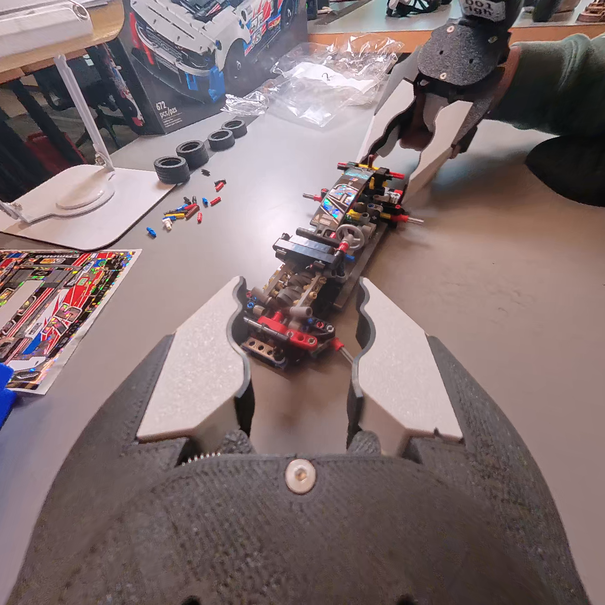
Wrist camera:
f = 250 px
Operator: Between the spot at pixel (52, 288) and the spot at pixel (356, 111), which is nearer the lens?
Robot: spot at pixel (52, 288)
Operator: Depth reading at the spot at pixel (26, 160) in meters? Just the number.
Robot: 1.293
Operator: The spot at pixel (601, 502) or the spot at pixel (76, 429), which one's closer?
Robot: spot at pixel (601, 502)
